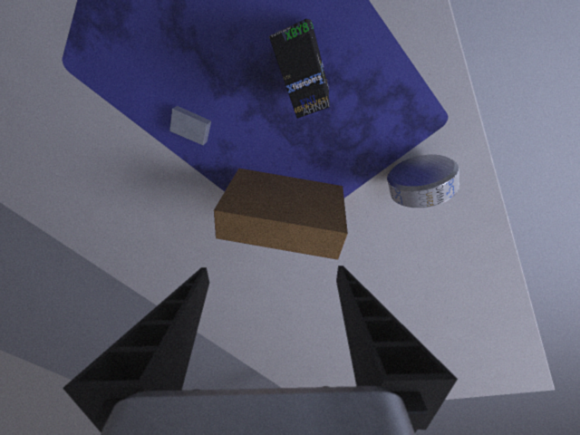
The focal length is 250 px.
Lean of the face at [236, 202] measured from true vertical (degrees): 0 degrees
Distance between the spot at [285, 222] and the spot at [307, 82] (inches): 6.2 inches
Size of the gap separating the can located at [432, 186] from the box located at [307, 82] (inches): 5.5 inches
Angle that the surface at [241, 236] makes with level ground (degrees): 0 degrees
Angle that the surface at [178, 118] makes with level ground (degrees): 1 degree
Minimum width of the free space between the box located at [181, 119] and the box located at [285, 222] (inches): 2.4 inches
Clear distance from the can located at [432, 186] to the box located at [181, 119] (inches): 10.4 inches
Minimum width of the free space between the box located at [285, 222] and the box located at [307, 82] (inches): 4.8 inches
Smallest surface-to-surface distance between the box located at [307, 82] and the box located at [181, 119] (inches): 5.4 inches
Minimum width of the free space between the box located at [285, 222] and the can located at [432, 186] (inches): 2.5 inches
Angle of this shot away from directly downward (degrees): 38 degrees
